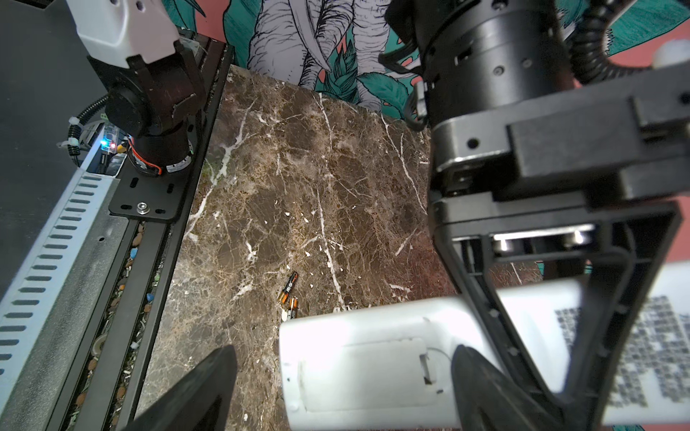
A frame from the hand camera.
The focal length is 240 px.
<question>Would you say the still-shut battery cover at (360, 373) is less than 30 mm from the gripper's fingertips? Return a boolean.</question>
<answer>True</answer>
